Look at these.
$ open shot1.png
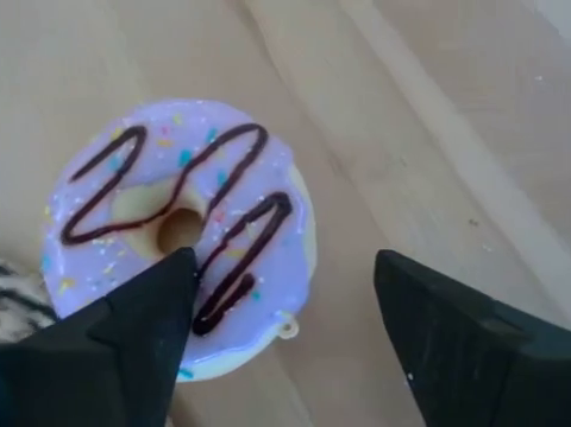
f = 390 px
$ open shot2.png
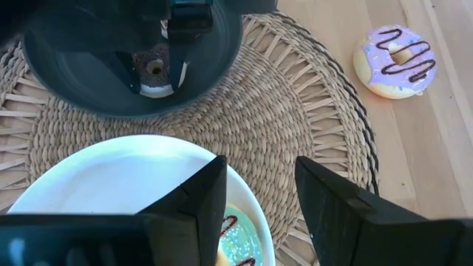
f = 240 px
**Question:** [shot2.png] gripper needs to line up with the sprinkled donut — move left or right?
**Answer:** right

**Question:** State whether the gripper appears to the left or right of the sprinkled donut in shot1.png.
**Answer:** right

